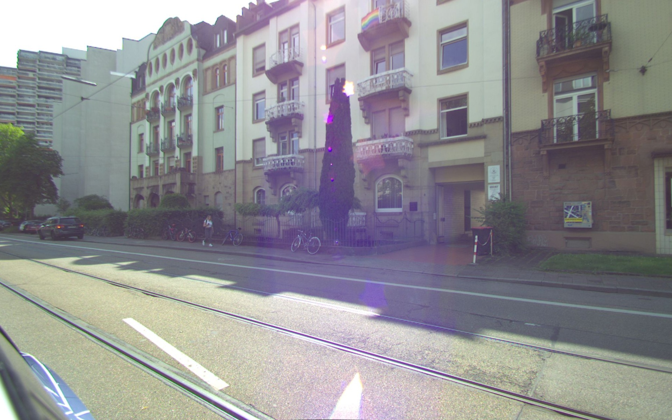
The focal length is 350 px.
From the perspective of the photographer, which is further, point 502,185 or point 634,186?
point 502,185

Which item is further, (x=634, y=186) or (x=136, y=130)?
(x=136, y=130)

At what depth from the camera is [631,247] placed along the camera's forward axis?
13.0 metres

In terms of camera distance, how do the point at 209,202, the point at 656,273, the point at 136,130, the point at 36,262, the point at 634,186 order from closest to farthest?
the point at 656,273, the point at 36,262, the point at 634,186, the point at 209,202, the point at 136,130

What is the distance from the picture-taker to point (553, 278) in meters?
8.71

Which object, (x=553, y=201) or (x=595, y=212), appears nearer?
(x=595, y=212)

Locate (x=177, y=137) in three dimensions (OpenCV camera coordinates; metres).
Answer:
(-14.31, -6.53, 32.65)

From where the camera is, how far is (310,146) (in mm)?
23002

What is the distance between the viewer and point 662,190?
41.3 feet

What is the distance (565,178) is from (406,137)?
23.9 ft

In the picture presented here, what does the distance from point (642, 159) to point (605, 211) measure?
7.10 feet

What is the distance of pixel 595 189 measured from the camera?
1378cm

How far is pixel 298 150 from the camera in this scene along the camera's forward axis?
23285 mm

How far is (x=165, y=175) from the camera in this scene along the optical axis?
3071cm

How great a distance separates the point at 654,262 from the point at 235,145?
1006 inches

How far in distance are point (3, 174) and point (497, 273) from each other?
58.9 metres

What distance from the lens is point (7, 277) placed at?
9.02m

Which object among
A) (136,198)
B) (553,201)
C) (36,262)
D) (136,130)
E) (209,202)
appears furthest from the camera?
(136,130)

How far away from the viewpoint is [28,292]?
7132 millimetres

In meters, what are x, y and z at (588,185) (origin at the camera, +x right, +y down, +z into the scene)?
(10.27, -0.91, 13.91)

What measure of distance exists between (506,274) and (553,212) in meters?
6.91

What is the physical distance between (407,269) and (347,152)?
6.16 meters

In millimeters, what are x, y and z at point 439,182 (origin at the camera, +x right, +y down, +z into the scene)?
(5697, -1349, 18361)
